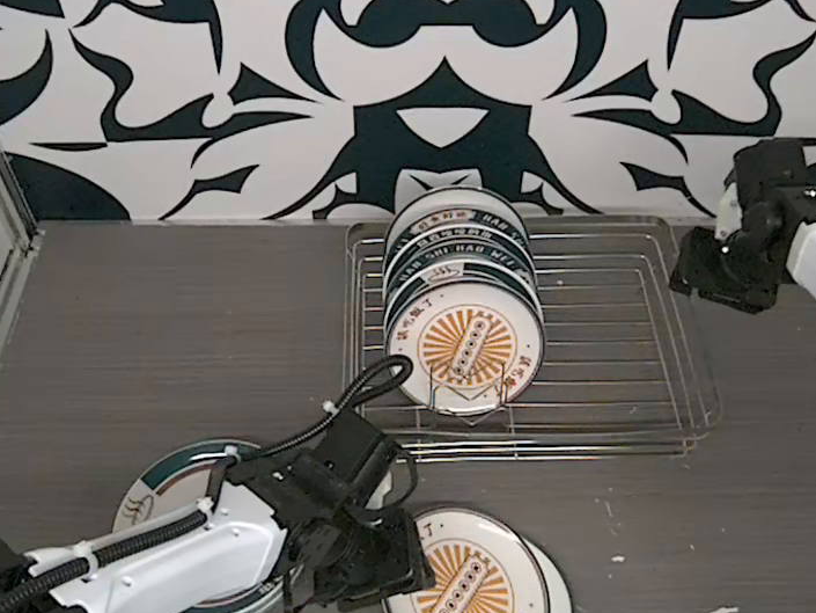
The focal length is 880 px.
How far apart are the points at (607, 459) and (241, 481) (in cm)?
50.6
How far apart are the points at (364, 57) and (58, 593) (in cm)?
77.3
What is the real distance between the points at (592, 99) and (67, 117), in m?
0.68
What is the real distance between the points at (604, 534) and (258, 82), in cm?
67.7
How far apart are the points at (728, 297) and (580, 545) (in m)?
0.30
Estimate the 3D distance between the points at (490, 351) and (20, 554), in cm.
60.0
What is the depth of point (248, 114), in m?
1.13
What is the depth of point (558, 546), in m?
0.93
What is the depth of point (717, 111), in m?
1.15
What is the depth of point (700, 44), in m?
1.07
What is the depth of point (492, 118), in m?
1.14
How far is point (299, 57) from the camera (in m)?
1.07
